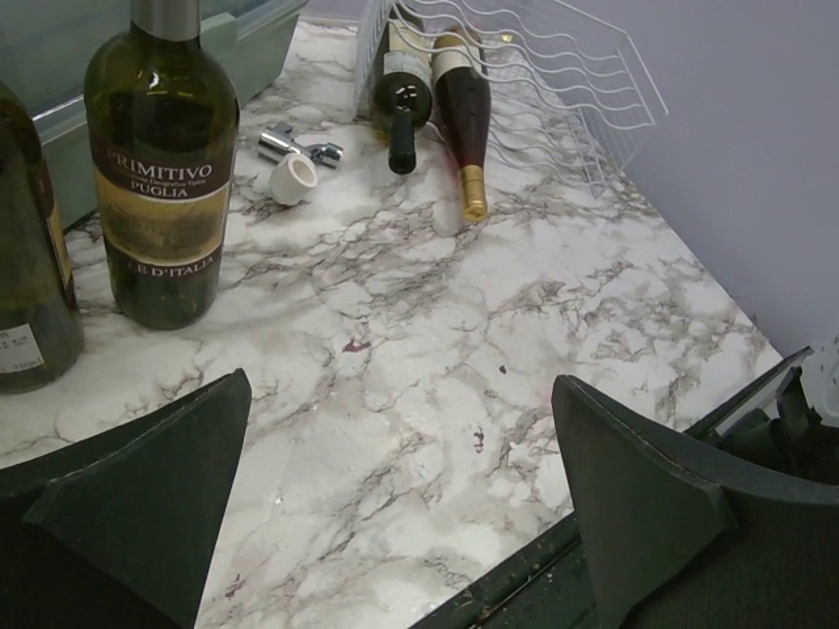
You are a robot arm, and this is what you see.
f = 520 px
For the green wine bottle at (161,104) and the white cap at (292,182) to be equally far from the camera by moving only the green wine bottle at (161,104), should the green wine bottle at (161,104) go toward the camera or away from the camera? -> Away from the camera
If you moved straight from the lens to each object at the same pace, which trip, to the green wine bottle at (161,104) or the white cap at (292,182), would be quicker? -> The green wine bottle
